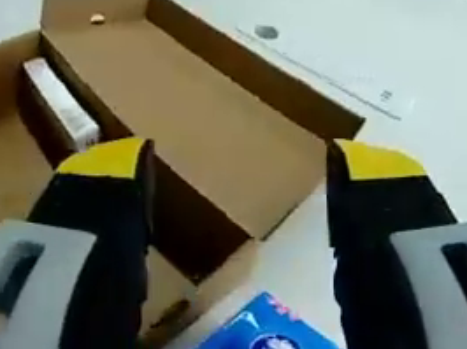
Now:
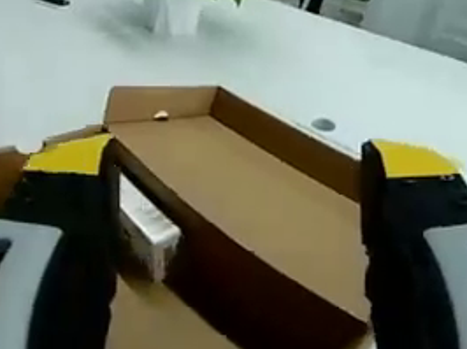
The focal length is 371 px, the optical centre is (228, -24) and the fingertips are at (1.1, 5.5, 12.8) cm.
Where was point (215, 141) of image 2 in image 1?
[147, 43]
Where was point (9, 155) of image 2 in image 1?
out of view
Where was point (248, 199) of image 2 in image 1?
[164, 99]
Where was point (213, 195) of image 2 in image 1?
[133, 98]
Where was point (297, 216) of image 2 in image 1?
[210, 120]
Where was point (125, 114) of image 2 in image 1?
[60, 19]
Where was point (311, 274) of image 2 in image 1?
[208, 177]
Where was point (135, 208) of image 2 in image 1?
[62, 107]
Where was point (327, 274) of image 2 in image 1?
[232, 180]
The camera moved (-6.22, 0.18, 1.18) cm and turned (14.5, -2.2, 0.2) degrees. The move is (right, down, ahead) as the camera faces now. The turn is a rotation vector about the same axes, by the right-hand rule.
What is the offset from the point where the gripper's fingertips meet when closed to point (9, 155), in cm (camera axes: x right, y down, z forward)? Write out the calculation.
Same point in image 1: out of view, so can't triangulate
Depth ~ 24.5 cm
Right of the camera ~ -18.5 cm
Down from the camera ~ 15.1 cm
From the fingertips = (right, down, depth) - fingertips = (-18.5, 15.1, 24.5) - (1.1, 5.5, 12.8) = (-19.6, 9.6, 11.7) cm
Between the fingers? no
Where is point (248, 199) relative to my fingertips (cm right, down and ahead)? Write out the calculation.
Same point in image 1: (164, 99)
Lens distortion: too large to triangulate
Depth ~ 26.3 cm
Right of the camera ~ 1.6 cm
Down from the camera ~ 18.2 cm
From the fingertips = (right, down, depth) - fingertips = (1.6, 18.2, 26.3) - (1.1, 5.5, 12.8) = (0.5, 12.7, 13.5) cm
Between the fingers? no
